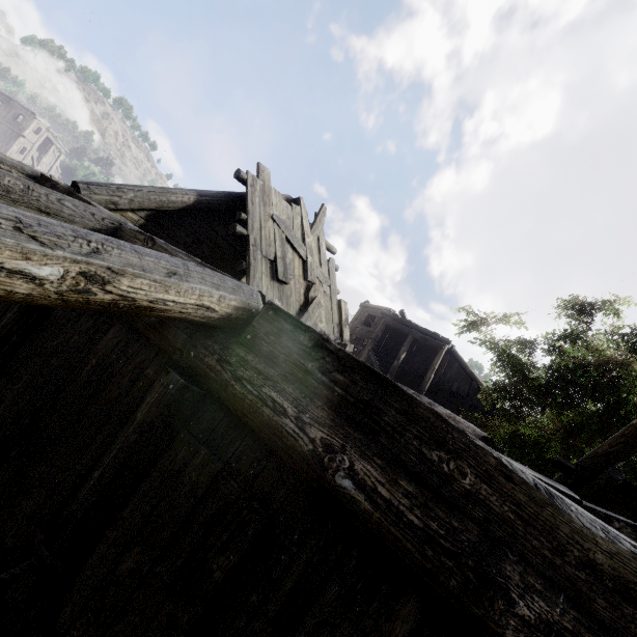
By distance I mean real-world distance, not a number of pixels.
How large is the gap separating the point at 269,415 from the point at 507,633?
1.59m

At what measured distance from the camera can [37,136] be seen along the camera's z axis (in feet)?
124

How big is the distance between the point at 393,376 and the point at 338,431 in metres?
21.6

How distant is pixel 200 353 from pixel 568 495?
3064mm

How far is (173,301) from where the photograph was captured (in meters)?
2.04

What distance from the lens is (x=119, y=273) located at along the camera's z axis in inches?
67.3

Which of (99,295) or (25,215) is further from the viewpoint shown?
(99,295)

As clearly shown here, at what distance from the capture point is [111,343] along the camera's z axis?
3062 millimetres

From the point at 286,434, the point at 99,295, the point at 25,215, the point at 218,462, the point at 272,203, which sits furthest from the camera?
the point at 272,203

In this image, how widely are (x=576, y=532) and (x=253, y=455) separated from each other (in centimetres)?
184

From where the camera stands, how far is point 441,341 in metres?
23.7

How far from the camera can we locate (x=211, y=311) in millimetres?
2334

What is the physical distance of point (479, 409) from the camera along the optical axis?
2224 cm

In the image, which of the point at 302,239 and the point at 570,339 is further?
the point at 570,339

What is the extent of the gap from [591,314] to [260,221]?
13.2 metres

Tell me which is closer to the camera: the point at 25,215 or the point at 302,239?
the point at 25,215

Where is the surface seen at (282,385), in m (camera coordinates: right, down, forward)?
(-0.25, 0.47, 2.31)

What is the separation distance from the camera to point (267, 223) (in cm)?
739

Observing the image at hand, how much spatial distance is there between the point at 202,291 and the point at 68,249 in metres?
0.81

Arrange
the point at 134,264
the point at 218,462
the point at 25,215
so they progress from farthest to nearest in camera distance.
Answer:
1. the point at 218,462
2. the point at 134,264
3. the point at 25,215

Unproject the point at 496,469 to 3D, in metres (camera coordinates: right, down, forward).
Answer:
(0.98, 0.84, 1.84)

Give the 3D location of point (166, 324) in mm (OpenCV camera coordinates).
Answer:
(-1272, 49, 2759)

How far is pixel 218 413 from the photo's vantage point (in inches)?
96.9
